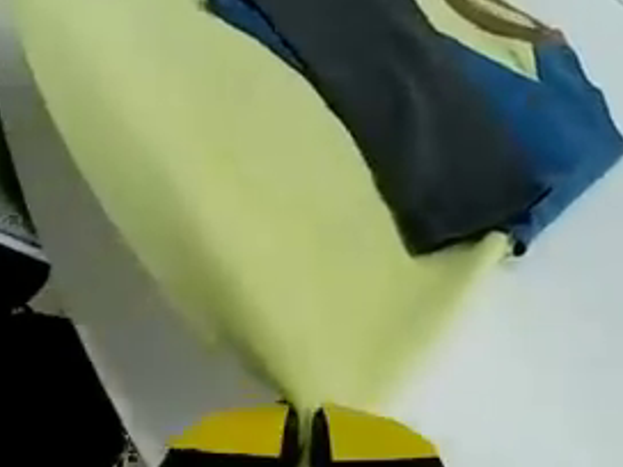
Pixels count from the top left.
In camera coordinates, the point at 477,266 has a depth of 24 cm.
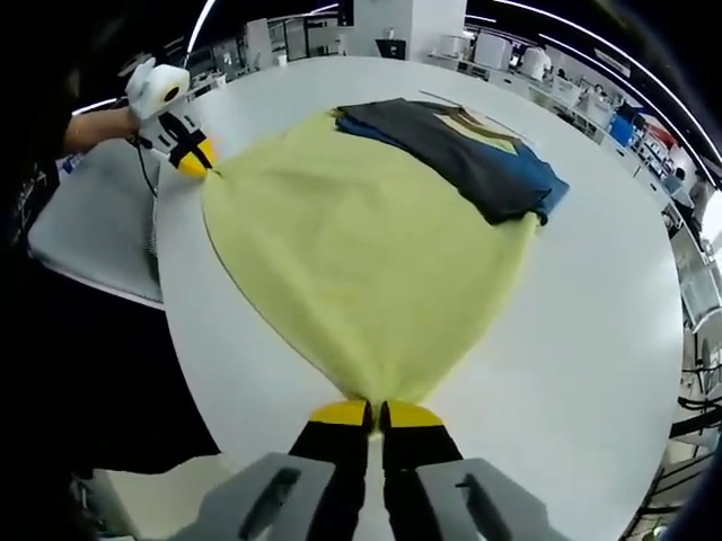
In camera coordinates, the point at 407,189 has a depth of 20 cm.
